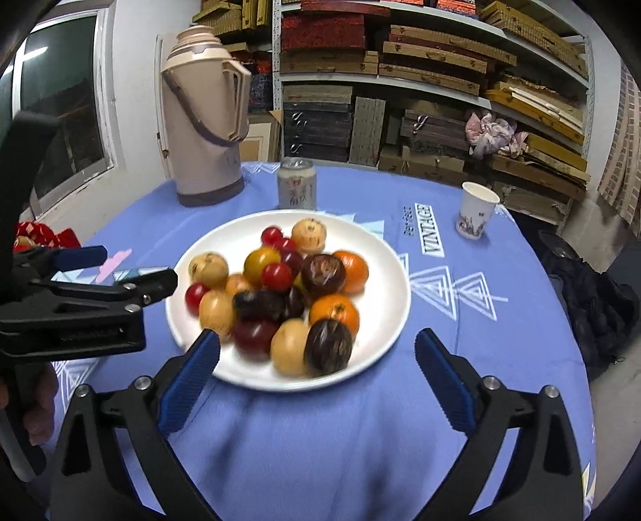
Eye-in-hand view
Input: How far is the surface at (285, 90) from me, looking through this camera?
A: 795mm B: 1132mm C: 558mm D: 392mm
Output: B
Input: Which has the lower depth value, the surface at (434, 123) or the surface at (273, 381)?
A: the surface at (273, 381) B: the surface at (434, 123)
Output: A
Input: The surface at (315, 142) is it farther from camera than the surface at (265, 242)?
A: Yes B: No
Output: A
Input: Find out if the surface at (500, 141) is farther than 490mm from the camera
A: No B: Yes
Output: B
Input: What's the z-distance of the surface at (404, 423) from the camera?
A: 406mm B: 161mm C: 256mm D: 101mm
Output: B
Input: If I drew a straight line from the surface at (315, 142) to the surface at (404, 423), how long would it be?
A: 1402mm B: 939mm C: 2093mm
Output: A
